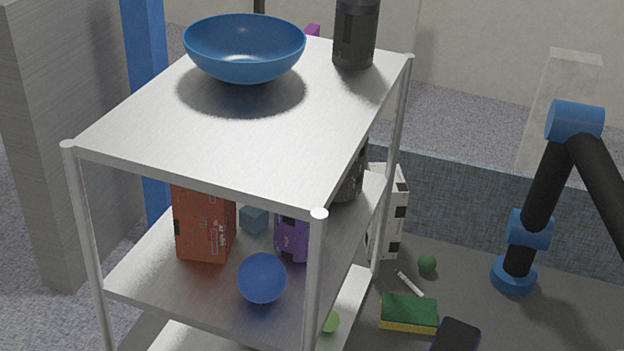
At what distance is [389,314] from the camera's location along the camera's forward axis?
3.587 ft

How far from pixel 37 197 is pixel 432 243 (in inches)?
52.10

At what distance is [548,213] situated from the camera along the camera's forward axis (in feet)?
3.51

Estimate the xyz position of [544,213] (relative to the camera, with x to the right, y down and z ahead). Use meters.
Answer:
(0.409, 0.066, 1.067)

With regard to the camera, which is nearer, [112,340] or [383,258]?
[112,340]

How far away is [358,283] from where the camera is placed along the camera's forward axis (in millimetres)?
1168

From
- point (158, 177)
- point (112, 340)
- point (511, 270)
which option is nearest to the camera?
point (158, 177)

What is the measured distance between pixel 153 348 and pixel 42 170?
3.536 ft

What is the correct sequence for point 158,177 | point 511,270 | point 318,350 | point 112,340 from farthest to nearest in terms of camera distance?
point 511,270 > point 318,350 > point 112,340 > point 158,177

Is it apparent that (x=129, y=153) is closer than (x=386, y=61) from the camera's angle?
Yes

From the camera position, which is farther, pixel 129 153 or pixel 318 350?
pixel 318 350

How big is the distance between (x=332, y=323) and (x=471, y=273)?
34.9cm

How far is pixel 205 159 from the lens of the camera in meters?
0.67

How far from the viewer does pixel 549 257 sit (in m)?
1.37

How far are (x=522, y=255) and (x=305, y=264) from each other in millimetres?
490

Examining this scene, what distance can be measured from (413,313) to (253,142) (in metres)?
0.55

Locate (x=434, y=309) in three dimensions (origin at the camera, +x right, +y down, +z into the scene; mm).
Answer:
(223, 245, 1109)

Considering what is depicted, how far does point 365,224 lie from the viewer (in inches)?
37.58

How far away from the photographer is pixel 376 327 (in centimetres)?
110.2

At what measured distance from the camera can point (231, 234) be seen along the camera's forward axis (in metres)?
0.88

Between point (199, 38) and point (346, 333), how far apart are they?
56.1 cm

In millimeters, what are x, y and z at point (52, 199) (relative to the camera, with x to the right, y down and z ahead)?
(-835, 76, 1950)

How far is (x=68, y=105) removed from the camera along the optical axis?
1.92m
